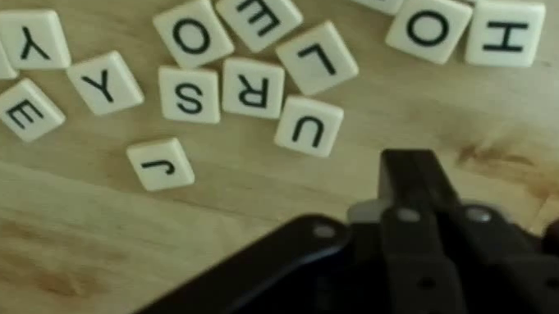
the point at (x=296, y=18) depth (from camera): 6.7 inches.
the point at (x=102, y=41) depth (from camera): 7.3 inches.
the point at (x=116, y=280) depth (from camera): 10.1 inches.
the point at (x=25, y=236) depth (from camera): 9.7 inches.
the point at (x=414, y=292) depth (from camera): 3.7 inches.
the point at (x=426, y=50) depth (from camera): 6.7 inches.
